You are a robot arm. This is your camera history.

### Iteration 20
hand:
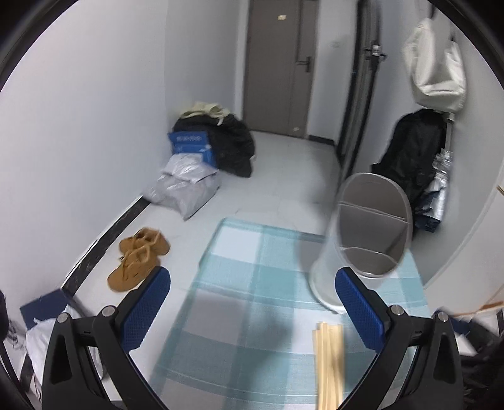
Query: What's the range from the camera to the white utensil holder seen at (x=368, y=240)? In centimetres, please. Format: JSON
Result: {"answer_cm": 22}
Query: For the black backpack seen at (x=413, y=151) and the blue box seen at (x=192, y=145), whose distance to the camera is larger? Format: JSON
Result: {"answer": "blue box"}

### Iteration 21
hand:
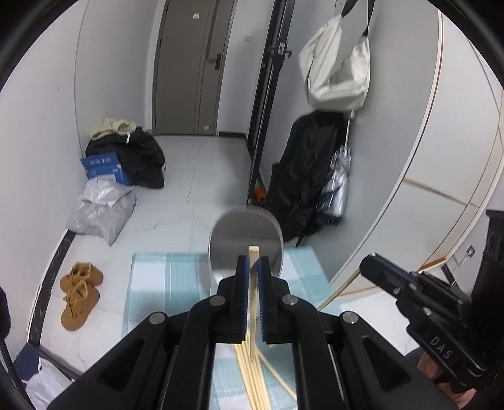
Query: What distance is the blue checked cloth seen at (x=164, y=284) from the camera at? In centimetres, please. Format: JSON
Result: {"answer_cm": 35}
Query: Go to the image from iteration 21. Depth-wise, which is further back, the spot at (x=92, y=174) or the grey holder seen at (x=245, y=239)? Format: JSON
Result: {"answer": "spot at (x=92, y=174)"}
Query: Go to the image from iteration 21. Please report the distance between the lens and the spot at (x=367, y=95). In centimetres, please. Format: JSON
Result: {"answer_cm": 39}

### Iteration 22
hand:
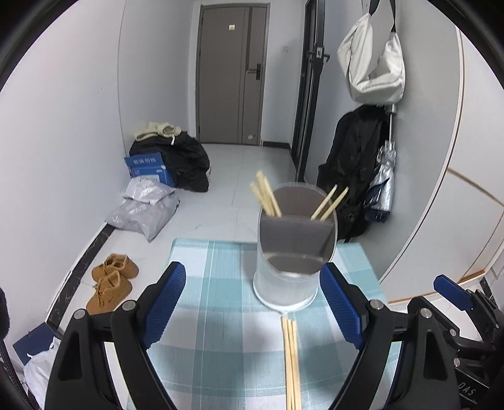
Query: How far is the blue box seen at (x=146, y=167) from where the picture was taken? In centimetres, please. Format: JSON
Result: {"answer_cm": 112}

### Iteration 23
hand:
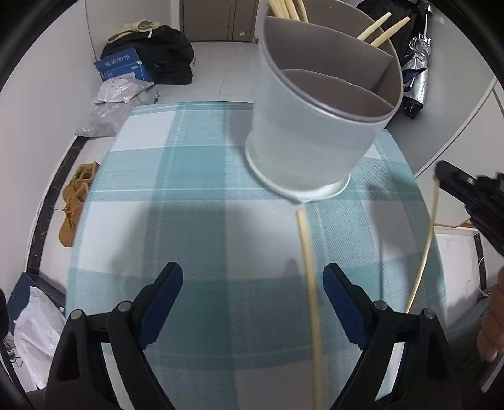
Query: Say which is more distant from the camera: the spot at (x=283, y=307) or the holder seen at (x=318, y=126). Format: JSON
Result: {"answer": "spot at (x=283, y=307)"}
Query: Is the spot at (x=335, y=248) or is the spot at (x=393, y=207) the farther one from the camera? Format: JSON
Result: {"answer": "spot at (x=393, y=207)"}
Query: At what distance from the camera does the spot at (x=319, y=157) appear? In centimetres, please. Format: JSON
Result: {"answer_cm": 13}

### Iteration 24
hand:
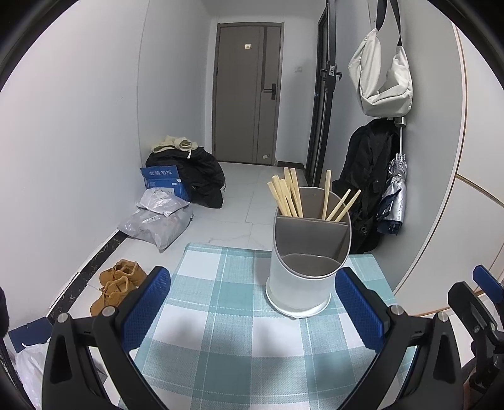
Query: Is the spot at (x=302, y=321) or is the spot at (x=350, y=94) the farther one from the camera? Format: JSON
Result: {"answer": "spot at (x=350, y=94)"}
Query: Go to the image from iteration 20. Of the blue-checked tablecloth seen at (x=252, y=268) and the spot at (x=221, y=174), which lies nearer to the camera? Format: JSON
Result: {"answer": "blue-checked tablecloth seen at (x=252, y=268)"}
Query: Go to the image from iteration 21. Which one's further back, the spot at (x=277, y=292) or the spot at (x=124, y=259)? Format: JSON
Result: {"answer": "spot at (x=124, y=259)"}
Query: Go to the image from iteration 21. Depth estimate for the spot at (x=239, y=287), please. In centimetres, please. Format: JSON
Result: {"answer_cm": 9}
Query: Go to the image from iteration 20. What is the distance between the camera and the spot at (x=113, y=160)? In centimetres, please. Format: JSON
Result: {"answer_cm": 74}
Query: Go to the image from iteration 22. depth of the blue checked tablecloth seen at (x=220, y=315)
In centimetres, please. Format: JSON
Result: {"answer_cm": 28}
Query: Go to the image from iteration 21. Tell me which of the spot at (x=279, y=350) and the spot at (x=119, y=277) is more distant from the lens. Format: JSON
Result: {"answer": "spot at (x=119, y=277)"}
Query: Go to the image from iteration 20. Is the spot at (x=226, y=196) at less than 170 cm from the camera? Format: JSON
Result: {"answer": true}
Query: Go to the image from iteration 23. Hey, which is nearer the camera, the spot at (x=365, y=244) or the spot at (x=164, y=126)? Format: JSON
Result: {"answer": "spot at (x=365, y=244)"}
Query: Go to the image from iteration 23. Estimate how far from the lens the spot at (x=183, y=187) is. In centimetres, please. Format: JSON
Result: {"answer_cm": 17}
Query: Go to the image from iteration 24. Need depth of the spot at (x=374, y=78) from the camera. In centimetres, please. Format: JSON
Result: {"answer_cm": 35}
